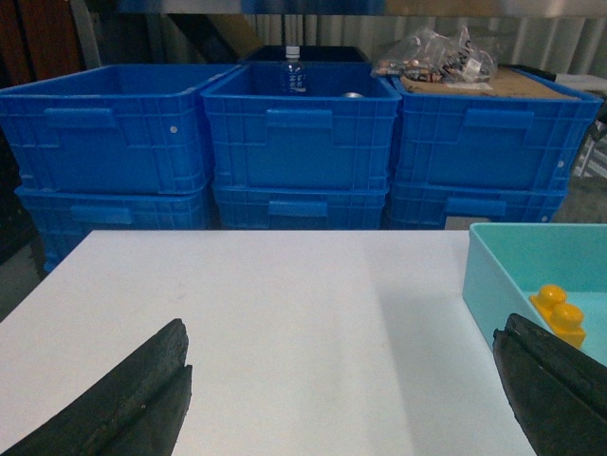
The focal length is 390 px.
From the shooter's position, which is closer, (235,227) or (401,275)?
(401,275)

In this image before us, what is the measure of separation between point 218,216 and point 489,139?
19.69 inches

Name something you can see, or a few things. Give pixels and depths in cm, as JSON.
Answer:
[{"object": "blue box", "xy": [486, 275], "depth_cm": 41.8}]

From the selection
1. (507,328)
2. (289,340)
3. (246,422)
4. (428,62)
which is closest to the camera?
(507,328)

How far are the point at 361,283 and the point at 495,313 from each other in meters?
0.177

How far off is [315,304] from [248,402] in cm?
15.7

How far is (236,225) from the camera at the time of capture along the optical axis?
2.339ft

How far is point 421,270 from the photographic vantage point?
0.549m

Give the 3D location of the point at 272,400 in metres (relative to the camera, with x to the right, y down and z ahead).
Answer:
(-0.038, 0.155, 0.364)

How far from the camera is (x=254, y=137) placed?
2.044ft

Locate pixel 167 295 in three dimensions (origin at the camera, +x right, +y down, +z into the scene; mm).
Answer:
(-189, 76, 499)

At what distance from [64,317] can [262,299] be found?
23.9cm

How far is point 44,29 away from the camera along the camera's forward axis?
845 millimetres

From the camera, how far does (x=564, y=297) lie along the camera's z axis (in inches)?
16.05

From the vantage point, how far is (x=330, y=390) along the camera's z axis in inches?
14.72

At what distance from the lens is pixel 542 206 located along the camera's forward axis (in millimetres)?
691

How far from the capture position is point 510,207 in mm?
693

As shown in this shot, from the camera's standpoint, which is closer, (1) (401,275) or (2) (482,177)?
(1) (401,275)
